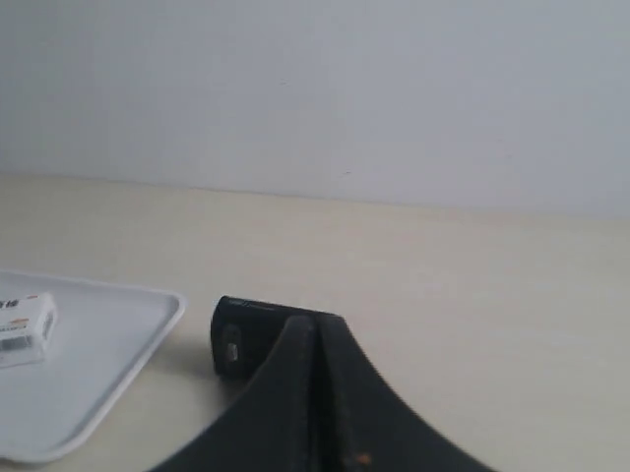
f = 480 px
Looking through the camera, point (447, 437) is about 35 cm away.
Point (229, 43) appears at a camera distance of 63 cm.
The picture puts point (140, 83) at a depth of 69 cm.
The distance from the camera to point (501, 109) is 59 cm.
